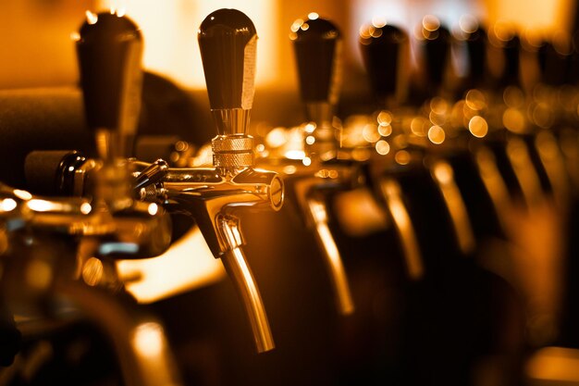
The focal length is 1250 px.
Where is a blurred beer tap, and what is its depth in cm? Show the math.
Position in the image: (317, 145)
Opposite edges: (312, 12), (339, 312)
Size in the image = √((339 - 312)² + (312 - 12)²) = 301 px
Physical size ≈ 25.2 cm
Depth = focal length × physical size / size in the image = 1250 × 25.2 / 301 = 104.7 cm
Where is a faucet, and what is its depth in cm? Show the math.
Position in the image: (226, 170)
Opposite edges: (209, 15), (259, 351)
Size in the image = √((259 - 209)² + (351 - 15)²) = 340 px
Physical size ≈ 23.7 cm
Depth = focal length × physical size / size in the image = 1250 × 23.7 / 340 = 87.1 cm
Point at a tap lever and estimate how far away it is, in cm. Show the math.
Position in the image: (110, 80)
Opposite edges: (106, 12), (116, 156)
Size in the image = √((116 - 106)² + (156 - 12)²) = 144 px
Physical size ≈ 8.9 cm
Depth = focal length × physical size / size in the image = 1250 × 8.9 / 144 = 77.3 cm
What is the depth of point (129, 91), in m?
0.78
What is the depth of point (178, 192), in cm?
87.5
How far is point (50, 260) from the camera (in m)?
0.75
